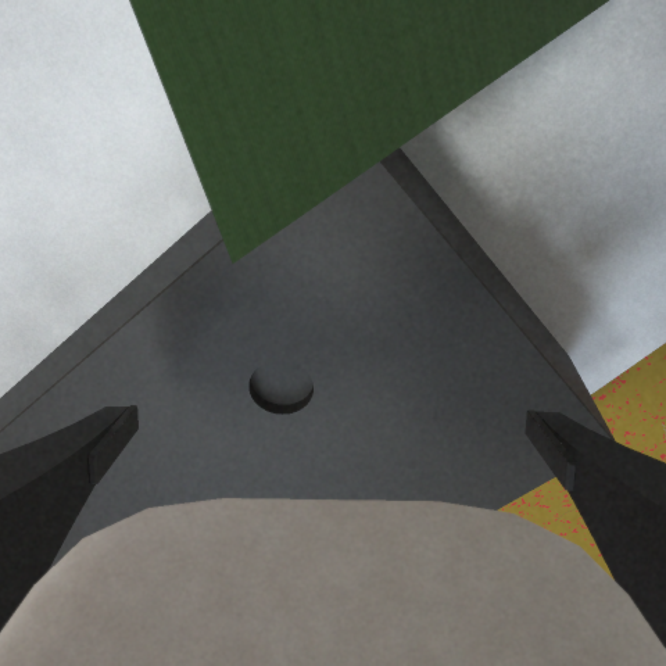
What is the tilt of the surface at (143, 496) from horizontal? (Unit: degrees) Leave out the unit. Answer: 0
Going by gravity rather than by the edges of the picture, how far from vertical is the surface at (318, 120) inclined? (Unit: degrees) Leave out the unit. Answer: 38
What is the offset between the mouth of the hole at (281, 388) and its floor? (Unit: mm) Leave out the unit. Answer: 5
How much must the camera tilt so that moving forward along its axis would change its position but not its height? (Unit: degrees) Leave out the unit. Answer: 60
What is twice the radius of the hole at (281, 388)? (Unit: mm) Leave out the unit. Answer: 18
